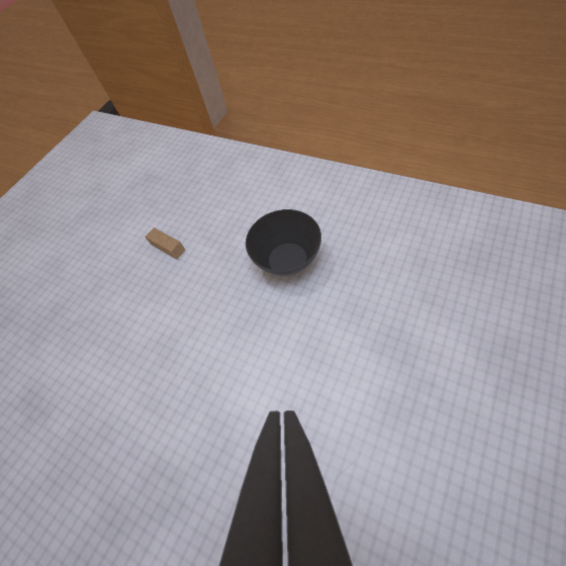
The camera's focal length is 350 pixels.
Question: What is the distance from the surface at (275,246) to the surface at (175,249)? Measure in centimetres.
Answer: 13.4

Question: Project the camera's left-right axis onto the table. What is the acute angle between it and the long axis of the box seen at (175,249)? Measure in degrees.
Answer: 34

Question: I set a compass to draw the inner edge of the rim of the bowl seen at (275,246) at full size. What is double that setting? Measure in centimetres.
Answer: 8.8

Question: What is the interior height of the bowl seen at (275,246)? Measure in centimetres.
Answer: 4.3

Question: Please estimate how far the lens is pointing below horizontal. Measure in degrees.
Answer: 59

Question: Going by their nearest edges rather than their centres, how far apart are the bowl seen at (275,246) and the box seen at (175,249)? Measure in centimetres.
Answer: 10.4

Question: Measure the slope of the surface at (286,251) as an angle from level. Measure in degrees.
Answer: 0

